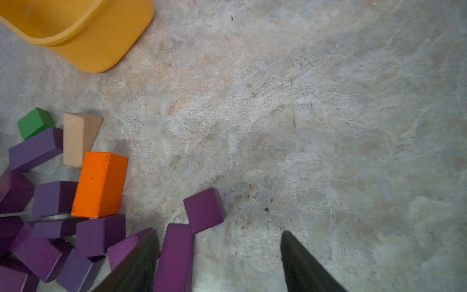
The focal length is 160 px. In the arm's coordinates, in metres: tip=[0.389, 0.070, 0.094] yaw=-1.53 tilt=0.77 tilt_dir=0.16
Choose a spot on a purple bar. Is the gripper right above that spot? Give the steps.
Purple bar: at (176, 255)
Spot straight below the gripper: (232, 221)
Error right in the picture ≈ -0.053 m
Error up in the picture ≈ -0.029 m
Picture right, in the arm's axes = (cos(yaw), sin(yaw)) = (cos(-1.53), sin(-1.53)) = (0.041, -0.999)
Picture up, in the arm's axes = (-sin(yaw), cos(yaw)) = (0.999, 0.041)
Move = error right × picture right + error up × picture up = -0.053 × (0.041, -0.999) + (-0.029) × (0.999, 0.041) = (-0.031, 0.052) m
Goal = tip + move = (0.389, 0.070) + (-0.031, 0.052) = (0.358, 0.122) m
Length of the move = √((-0.031)² + 0.052²) = 0.061 m
Lined up (within 0.02 m)? 0.061 ≥ 0.02, so no
